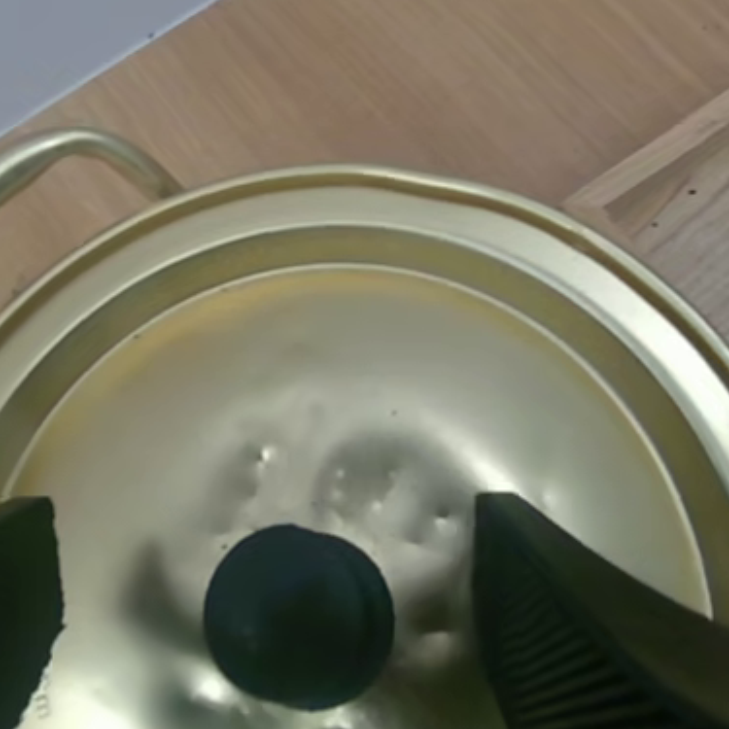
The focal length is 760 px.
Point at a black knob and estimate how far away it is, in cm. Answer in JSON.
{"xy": [300, 619], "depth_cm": 10.5}
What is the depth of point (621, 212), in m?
0.211
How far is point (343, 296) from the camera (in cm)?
14.7
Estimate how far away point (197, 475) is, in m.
0.137
